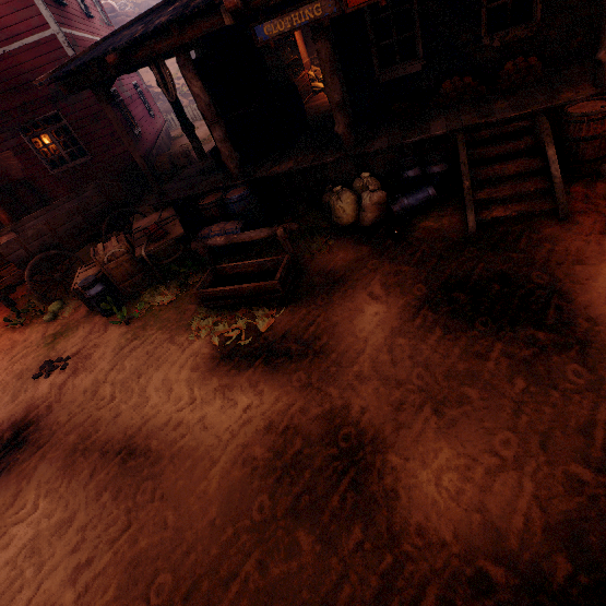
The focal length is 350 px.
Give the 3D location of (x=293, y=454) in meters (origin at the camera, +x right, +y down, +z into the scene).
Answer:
(-0.09, 1.50, 3.51)

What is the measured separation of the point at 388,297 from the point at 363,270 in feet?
2.65

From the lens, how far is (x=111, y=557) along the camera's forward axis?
11.1 ft

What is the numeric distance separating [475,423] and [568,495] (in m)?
0.79

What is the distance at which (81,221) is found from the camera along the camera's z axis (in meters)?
8.12

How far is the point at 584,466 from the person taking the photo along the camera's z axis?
257 centimetres

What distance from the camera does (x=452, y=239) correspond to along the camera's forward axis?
5162 mm

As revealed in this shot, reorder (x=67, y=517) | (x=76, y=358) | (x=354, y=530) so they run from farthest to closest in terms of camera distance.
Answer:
(x=76, y=358) > (x=67, y=517) > (x=354, y=530)

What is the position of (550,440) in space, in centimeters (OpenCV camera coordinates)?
(203, 112, 278)

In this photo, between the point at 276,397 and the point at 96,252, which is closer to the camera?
the point at 276,397

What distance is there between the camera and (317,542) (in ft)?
9.41

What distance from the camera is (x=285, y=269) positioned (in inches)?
210

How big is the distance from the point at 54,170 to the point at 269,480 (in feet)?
43.0

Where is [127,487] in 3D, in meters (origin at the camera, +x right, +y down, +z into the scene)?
(-1.89, 1.99, 3.92)

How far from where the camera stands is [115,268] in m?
6.89

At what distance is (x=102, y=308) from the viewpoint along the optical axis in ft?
22.7

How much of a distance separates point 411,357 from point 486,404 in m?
0.91

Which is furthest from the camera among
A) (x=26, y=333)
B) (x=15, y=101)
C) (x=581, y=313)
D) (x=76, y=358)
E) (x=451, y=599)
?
(x=15, y=101)

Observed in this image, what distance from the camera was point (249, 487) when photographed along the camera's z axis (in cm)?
343

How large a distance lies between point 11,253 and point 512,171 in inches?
373

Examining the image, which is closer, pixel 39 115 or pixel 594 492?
pixel 594 492

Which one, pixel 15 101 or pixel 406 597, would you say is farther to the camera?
pixel 15 101

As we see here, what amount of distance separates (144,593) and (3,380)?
543 cm
